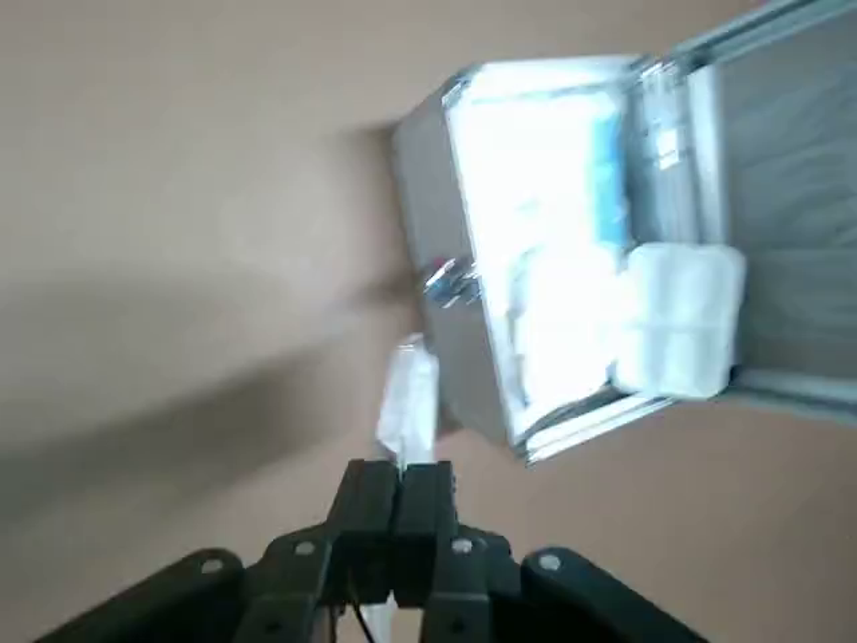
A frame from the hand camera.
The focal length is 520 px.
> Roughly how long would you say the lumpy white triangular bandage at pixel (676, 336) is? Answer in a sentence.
The length of the lumpy white triangular bandage at pixel (676, 336) is about 11.1 centimeters.
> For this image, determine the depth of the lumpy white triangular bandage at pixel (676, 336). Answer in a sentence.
By my estimate, the lumpy white triangular bandage at pixel (676, 336) is 38.5 centimeters from the camera.
